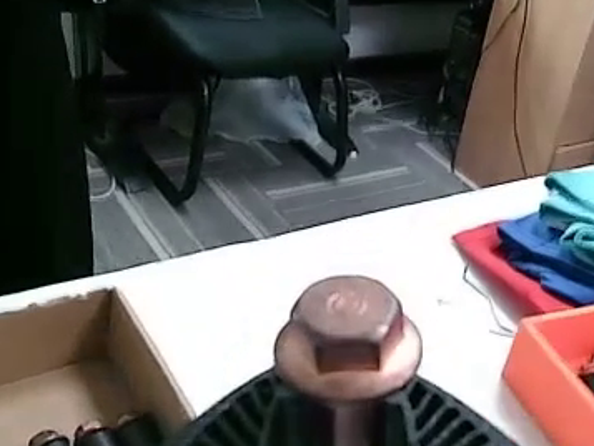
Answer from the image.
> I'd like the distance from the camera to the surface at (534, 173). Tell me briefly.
Seen from the camera, the surface at (534, 173) lies at a depth of 77.1in.
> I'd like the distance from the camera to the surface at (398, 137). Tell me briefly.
Seen from the camera, the surface at (398, 137) lies at a depth of 91.0in.
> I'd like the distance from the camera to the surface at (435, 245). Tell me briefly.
Seen from the camera, the surface at (435, 245) lies at a depth of 24.1in.
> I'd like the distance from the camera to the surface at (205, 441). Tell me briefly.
Seen from the camera, the surface at (205, 441) lies at a depth of 4.2in.
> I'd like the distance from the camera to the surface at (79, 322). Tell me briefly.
Seen from the camera, the surface at (79, 322) lies at a depth of 17.7in.
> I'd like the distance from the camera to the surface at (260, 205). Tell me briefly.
Seen from the camera, the surface at (260, 205) lies at a depth of 74.7in.
